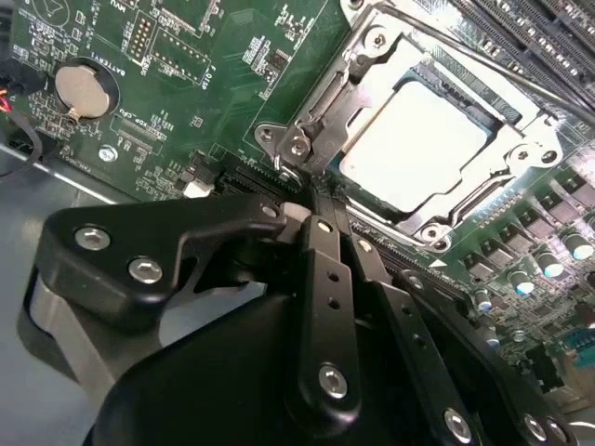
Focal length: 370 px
(1) Calculate the distance from pixel (555, 254) to the coin battery at (84, 92). In centimeters, please. No need to be exact.
Solution: 21
(2) Calculate the distance from pixel (301, 373) to the thin locking lever at (532, 85). In centimeters, please. No need to be exact.
Solution: 12
(3) Calculate the distance from the cpu cover at (321, 126) to pixel (381, 335). In centimeters, please. No need to be exact.
Solution: 8
(4) Calculate the distance from pixel (323, 206) to pixel (467, 260). In centimeters, please. No need to be exact.
Solution: 8
(5) Calculate the distance from pixel (516, 131) to pixel (402, 31). In centimeters, please. No need to be exact.
Solution: 6
